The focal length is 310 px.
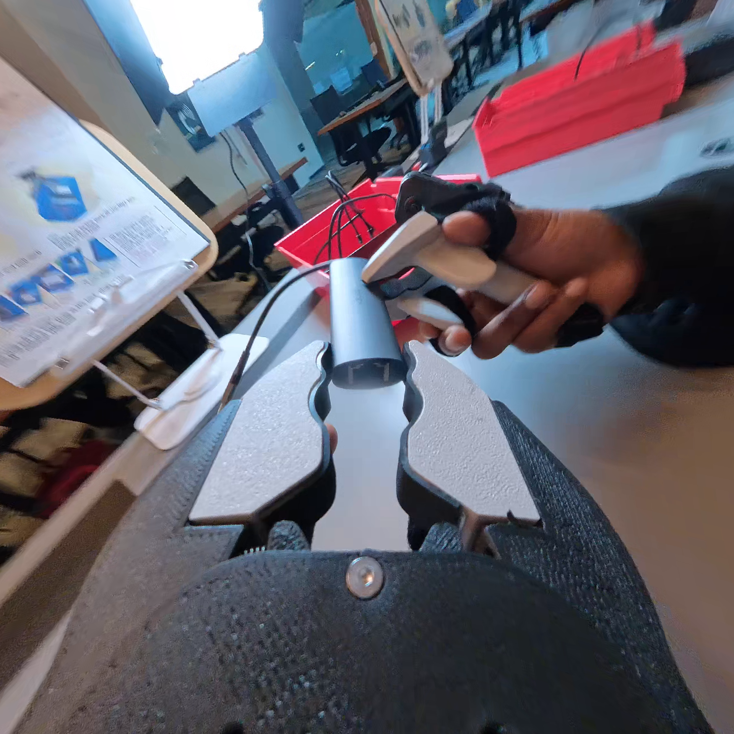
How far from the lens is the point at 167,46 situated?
1.592 feet

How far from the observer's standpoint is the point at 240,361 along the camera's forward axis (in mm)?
480

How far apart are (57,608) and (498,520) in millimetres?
484

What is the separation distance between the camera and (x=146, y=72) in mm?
478

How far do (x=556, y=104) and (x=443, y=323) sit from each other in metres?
0.571

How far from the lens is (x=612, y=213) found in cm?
20.3

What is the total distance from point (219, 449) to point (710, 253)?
29.2 cm

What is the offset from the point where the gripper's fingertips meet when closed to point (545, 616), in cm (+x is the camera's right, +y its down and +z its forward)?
(2.7, 4.6, -9.9)

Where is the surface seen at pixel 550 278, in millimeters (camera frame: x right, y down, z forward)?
(115, -56, 193)

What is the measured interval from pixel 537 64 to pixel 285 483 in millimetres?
1740

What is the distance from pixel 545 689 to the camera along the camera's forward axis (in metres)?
0.039

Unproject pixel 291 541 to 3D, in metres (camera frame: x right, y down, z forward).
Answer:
(-0.014, 0.033, 0.058)

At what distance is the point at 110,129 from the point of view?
3.624 meters

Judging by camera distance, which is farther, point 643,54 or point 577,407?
point 643,54

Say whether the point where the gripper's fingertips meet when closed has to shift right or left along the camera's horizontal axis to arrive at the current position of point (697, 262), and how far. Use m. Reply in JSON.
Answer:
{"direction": "right", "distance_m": 0.211}

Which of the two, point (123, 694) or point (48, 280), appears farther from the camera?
point (48, 280)

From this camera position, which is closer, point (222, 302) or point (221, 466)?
point (221, 466)

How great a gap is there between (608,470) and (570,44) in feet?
4.684

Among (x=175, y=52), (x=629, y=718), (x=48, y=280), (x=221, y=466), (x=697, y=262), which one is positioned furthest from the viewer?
(x=175, y=52)

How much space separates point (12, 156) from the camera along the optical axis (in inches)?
14.17

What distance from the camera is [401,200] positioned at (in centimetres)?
27.3

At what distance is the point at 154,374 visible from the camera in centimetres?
257.6

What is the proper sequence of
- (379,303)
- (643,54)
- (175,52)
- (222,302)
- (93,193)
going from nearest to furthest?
(379,303), (93,193), (643,54), (175,52), (222,302)

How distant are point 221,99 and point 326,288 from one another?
1.469ft

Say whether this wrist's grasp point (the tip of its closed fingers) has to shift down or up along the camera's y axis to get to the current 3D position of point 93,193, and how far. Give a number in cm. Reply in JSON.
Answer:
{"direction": "up", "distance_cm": 21.5}

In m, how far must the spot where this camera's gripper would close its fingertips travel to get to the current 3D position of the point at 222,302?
3.289

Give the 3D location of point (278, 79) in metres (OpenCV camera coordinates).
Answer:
(-1.426, -4.655, 4.983)
